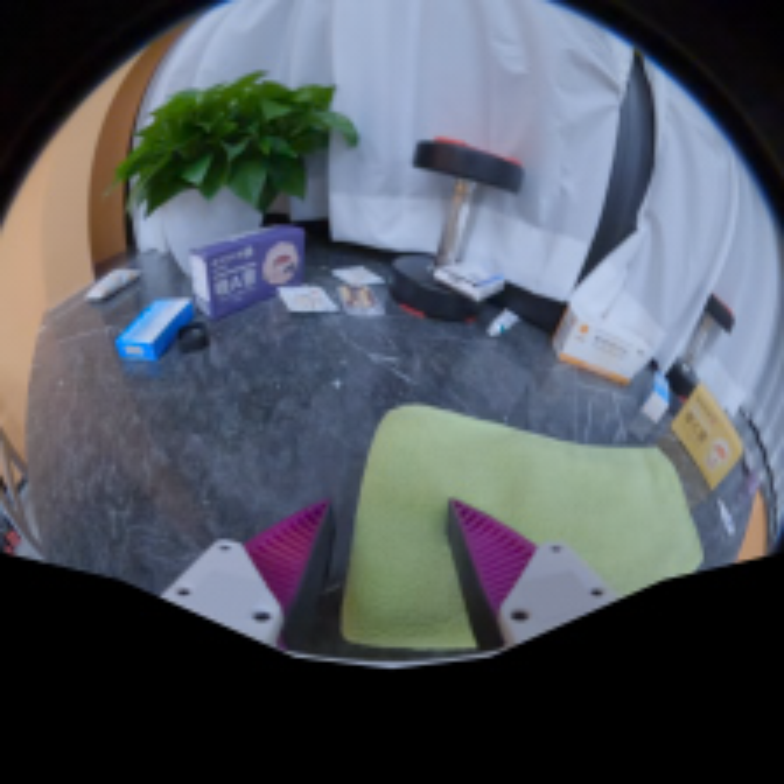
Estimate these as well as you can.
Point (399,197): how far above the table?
0.148 metres

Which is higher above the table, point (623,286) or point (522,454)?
point (623,286)

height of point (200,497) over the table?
0.000 metres

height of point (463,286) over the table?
0.069 metres

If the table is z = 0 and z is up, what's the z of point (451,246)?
0.098 metres

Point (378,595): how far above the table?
0.020 metres

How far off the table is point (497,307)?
0.000 metres

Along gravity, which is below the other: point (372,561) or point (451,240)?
point (372,561)

